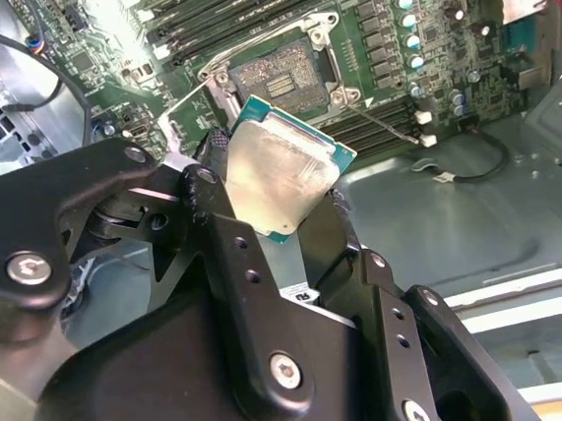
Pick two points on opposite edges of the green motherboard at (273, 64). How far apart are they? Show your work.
Real span ≈ 32.2 cm
Opposite edges: (57, 64), (533, 64)
Span in the image = 533 - 57 = 476 px
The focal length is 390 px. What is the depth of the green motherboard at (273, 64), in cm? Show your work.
Depth = focal length * real span / span in the image = 390 * 32.2 / 476 = 26.4 cm
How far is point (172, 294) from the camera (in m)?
0.094
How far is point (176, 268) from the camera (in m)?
0.097
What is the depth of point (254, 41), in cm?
26.1
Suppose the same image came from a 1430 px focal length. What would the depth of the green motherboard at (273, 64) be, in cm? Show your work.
Depth = focal length * real span / span in the image = 1430 * 32.2 / 476 = 96.7 cm
